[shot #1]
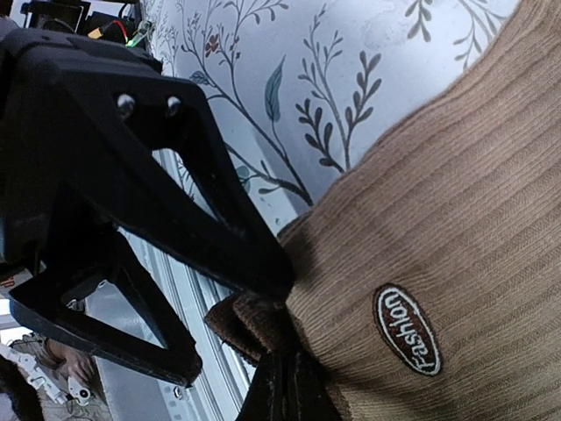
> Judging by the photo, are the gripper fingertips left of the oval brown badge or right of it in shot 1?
left
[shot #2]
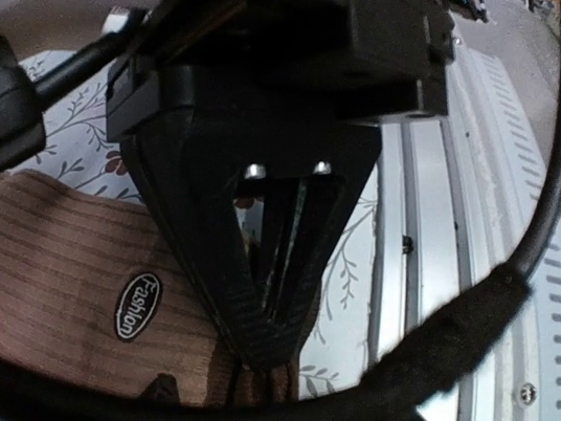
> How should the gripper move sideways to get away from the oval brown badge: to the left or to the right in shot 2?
right
